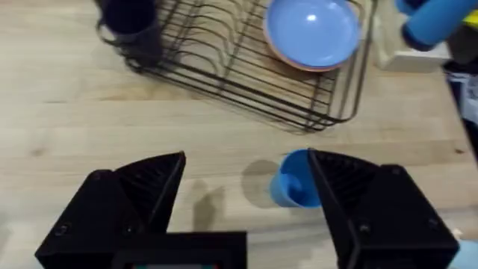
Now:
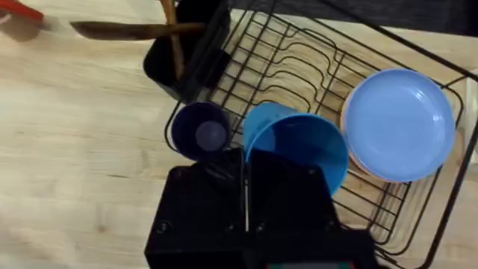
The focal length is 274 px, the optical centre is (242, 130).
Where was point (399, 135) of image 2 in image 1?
[315, 39]
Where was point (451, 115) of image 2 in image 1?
[352, 15]
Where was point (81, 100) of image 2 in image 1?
[15, 41]
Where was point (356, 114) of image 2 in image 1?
[275, 24]
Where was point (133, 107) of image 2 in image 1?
[69, 43]
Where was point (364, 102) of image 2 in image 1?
[280, 15]
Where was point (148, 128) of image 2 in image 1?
[85, 58]
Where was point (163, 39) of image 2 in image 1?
out of view
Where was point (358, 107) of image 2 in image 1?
[276, 19]
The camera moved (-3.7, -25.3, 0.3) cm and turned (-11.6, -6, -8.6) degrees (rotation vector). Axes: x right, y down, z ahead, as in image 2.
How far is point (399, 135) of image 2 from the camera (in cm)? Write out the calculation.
In image 1: (315, 39)
Lens distortion: small
Corrected for the turn = (315, 39) rotated by (11.6, 6, 8.6) degrees = (374, -17)
Parallax in y = -17 − 135 = -152 px
Pixels from centre = -17 − 130 = -147 px
Depth = (focal length × move down − pixels from centre × move ahead) / parallax = (274 × (-25.3) − (-147) × 0.3) / (-152) = (-6932.2 − (-44.1)) / (-152) = -6888.1 / (-152) = 45.3 cm
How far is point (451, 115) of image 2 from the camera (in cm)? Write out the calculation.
In image 1: (352, 15)
Lens distortion: small
Corrected for the turn = (352, 15) rotated by (11.6, 6, 8.6) degrees = (426, -42)
Parallax in y = -42 − 115 = -157 px
Pixels from centre = -42 − 130 = -172 px
Depth = (focal length × move down − pixels from centre × move ahead) / parallax = (274 × (-25.3) − (-172) × 0.3) / (-157) = (-6932.2 − (-51.6)) / (-157) = -6880.6 / (-157) = 43.8 cm
